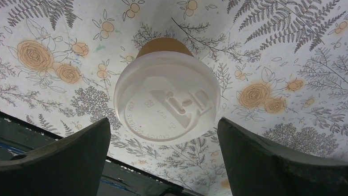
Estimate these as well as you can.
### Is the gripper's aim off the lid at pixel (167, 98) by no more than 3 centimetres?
Yes

